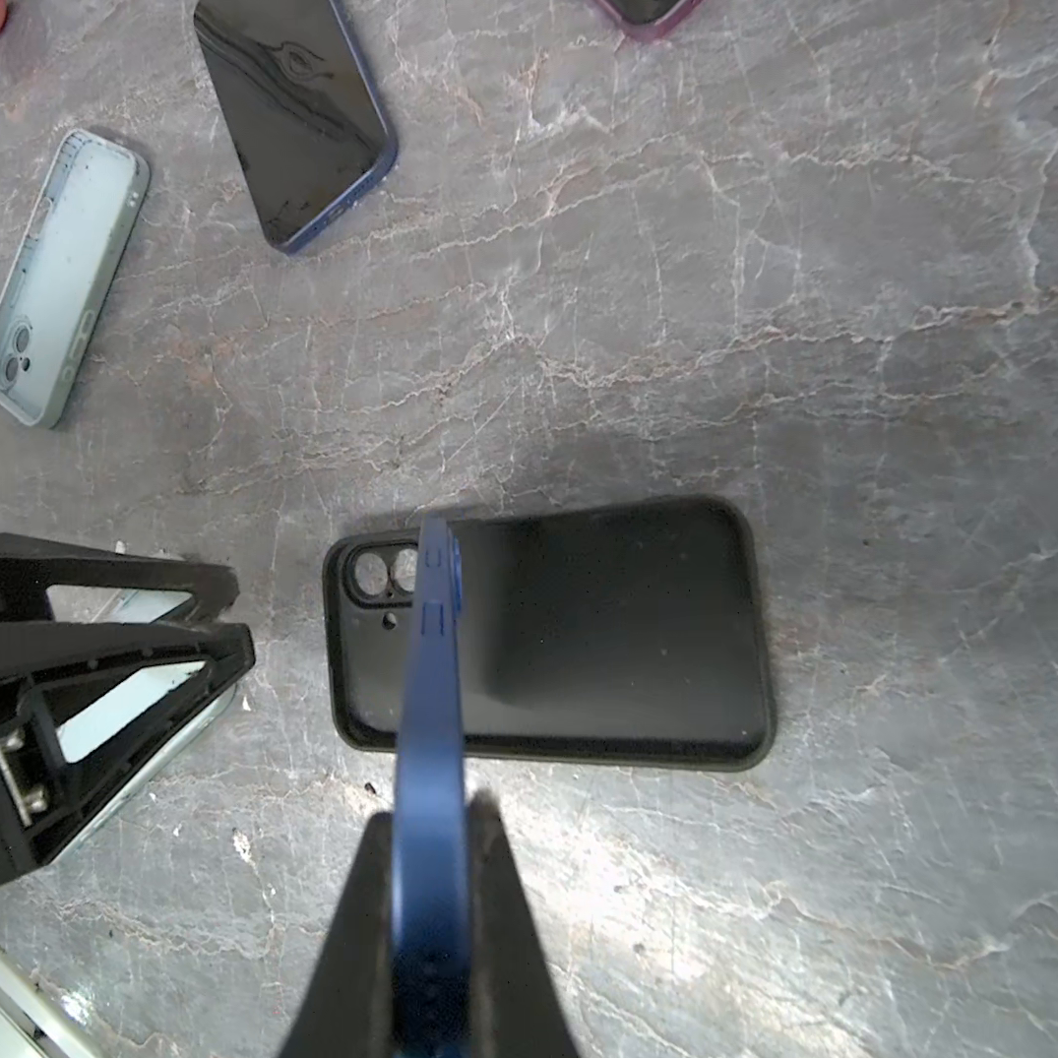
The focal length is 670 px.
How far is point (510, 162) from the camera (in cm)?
25.0
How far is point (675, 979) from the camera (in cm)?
19.5
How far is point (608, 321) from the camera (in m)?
0.23
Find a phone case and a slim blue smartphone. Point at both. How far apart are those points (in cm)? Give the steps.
Phone case: at (88, 203), depth ≈ 37.2 cm
Slim blue smartphone: at (291, 80), depth ≈ 29.8 cm
Difference across the image ≈ 13.2 cm
Depth difference = 37.2 - 29.8 = 7.4 cm
Straight-line distance = √(difference across the image² + depth difference²) = √(13.2² + 7.4²) = 15.1 cm
